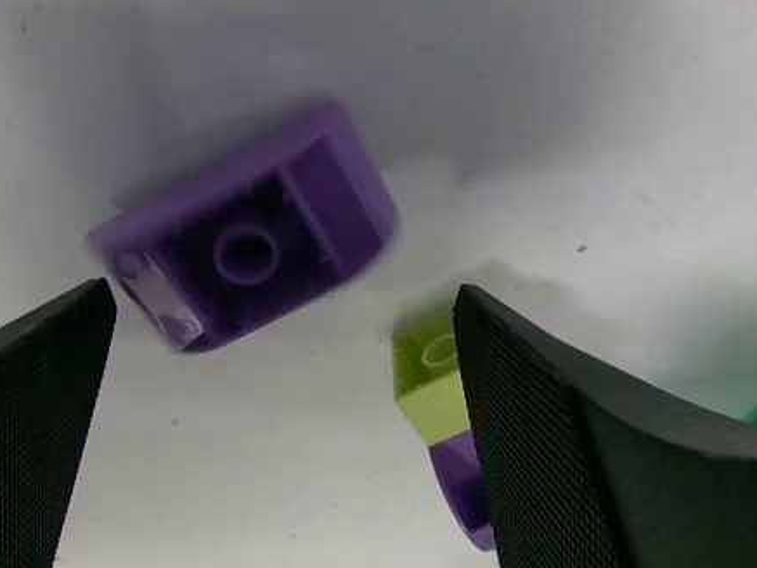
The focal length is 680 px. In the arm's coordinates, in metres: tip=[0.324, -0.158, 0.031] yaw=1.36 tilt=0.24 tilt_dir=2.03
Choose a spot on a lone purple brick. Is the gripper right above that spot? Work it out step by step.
Lone purple brick: at (250, 245)
Going straight down, the gripper lands at: (265, 217)
Gap right in the picture ≈ -0.006 m
Gap up in the picture ≈ 0.017 m (measured parallel to the ground, though from here the point appears below the landing spot)
Picture right, in the arm's axes = (cos(yaw), sin(yaw)) = (cos(1.36), sin(1.36)) = (0.209, 0.978)
Picture up, in the arm's axes = (-sin(yaw), cos(yaw)) = (-0.978, 0.209)
Move = gap right · picture right + gap up · picture up = -0.006 · (0.209, 0.978) + 0.017 · (-0.978, 0.209) = (-0.018, -0.002) m
Target = tip + move = (0.324, -0.158) + (-0.018, -0.002) = (0.306, -0.160) m
Distance to move = √((-0.018)² + (-0.002)²) = 0.018 m
Lined up (within 0.02 m)? 0.018 < 0.02, so yes
